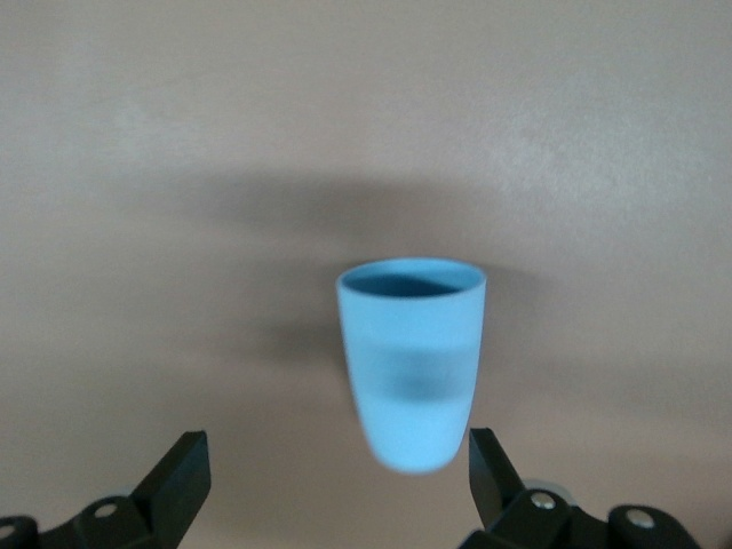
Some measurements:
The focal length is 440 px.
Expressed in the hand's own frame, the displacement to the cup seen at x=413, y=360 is 3 cm right, 1 cm up and 5 cm forward.
